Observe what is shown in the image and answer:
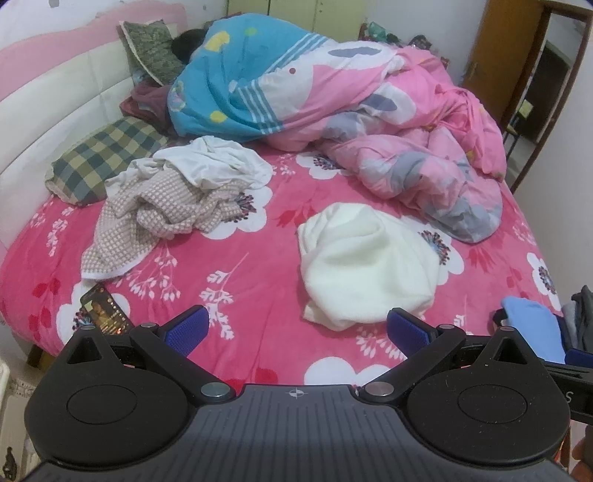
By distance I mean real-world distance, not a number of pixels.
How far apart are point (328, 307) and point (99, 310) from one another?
0.500 meters

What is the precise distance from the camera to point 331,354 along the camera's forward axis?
1.741ft

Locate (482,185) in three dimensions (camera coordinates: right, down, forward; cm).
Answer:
(72.2, -25.1, 91.9)

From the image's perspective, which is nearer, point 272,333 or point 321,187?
point 272,333

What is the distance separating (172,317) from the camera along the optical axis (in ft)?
1.726

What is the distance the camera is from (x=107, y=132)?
81.0 cm

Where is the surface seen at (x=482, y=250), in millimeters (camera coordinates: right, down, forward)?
(610, 6, 795)

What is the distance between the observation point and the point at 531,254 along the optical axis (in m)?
0.838

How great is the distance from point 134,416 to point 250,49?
3.399 feet

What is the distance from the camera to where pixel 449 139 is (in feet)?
3.110

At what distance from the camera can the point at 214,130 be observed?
812mm

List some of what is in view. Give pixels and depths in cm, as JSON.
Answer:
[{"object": "plaid pillow", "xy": [100, 164], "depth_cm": 72.3}, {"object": "bed", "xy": [259, 288], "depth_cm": 60.8}]

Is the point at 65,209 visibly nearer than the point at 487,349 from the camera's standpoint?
No

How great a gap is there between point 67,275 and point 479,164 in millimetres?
1514

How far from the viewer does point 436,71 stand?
1043 mm

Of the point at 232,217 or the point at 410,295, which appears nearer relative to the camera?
the point at 410,295

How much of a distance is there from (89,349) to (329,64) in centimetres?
93.3

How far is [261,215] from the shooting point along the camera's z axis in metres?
0.752
